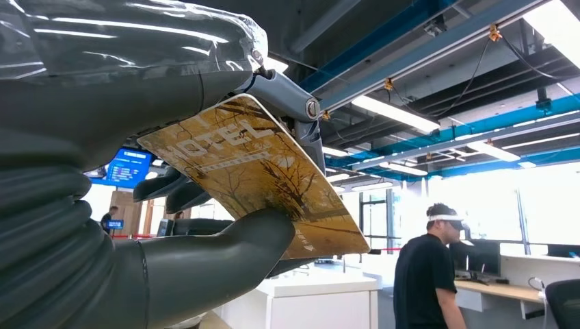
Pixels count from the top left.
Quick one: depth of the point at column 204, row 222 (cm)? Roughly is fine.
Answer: 102
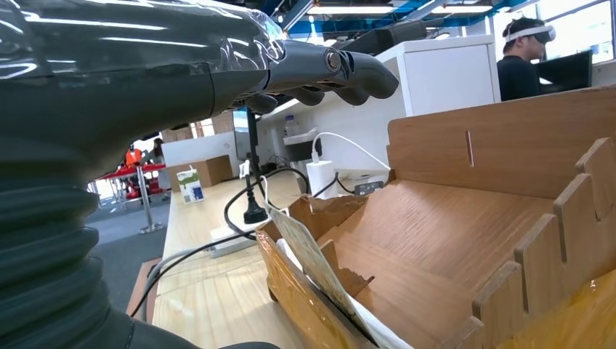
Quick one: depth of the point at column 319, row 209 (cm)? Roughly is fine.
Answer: 31
